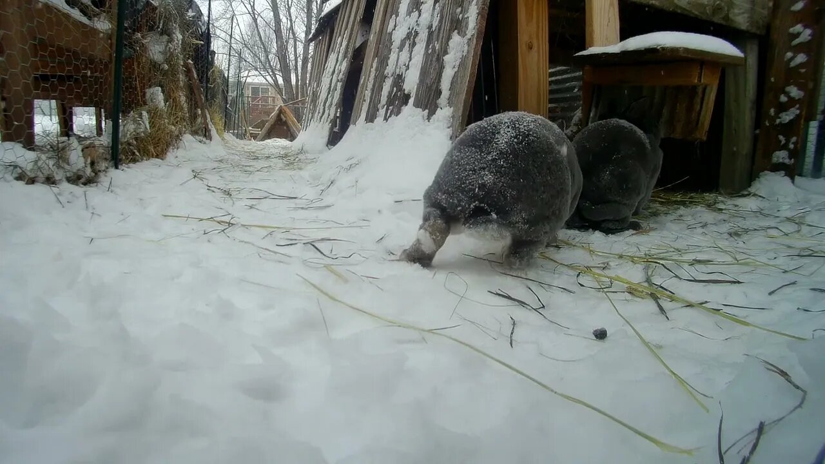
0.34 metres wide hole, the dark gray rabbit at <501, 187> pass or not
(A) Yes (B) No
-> (A) Yes
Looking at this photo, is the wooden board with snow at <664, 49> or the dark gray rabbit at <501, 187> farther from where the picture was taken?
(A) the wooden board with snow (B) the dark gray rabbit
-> (A) the wooden board with snow
